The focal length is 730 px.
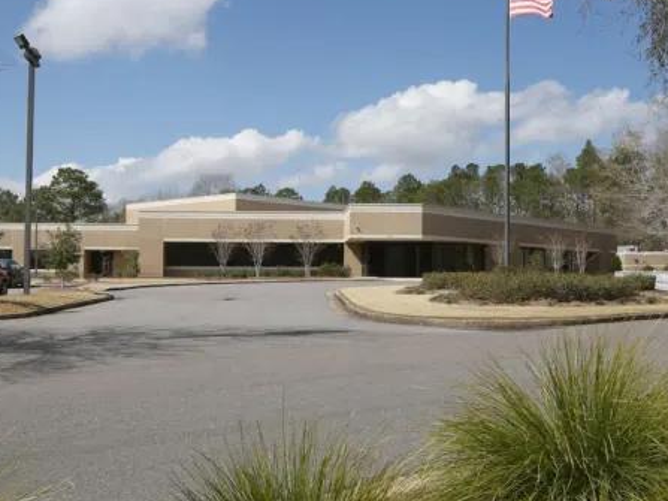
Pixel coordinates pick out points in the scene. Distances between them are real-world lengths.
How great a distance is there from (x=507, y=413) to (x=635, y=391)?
0.71 metres

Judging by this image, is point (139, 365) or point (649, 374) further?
point (139, 365)

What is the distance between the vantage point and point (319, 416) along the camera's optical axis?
22.3 ft

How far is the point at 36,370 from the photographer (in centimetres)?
997

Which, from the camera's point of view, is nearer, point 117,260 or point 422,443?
point 422,443

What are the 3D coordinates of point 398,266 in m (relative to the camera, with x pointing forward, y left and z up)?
(57.96, -5.14, -1.31)

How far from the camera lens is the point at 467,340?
46.1ft

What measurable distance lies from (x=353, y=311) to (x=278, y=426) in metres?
14.8

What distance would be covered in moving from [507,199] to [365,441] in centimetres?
2069

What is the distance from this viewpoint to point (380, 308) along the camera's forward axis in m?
20.4

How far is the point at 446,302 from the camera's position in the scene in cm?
2233

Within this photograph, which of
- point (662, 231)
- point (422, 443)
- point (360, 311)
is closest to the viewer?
point (422, 443)

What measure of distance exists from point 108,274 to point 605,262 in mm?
47358

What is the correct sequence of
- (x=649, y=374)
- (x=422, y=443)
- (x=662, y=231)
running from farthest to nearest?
(x=662, y=231)
(x=422, y=443)
(x=649, y=374)

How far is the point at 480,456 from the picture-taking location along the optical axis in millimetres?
3588

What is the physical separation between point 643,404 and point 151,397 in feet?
18.6

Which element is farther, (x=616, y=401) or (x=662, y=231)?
(x=662, y=231)

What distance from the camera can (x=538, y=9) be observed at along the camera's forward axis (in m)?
22.4

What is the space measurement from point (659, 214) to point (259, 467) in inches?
1690

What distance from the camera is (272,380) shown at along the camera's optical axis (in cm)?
907

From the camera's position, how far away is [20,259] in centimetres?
6975

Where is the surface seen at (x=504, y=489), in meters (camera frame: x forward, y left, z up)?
(3.28, -0.77, -1.08)

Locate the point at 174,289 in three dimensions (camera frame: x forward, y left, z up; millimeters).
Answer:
(38828, 8405, -2049)
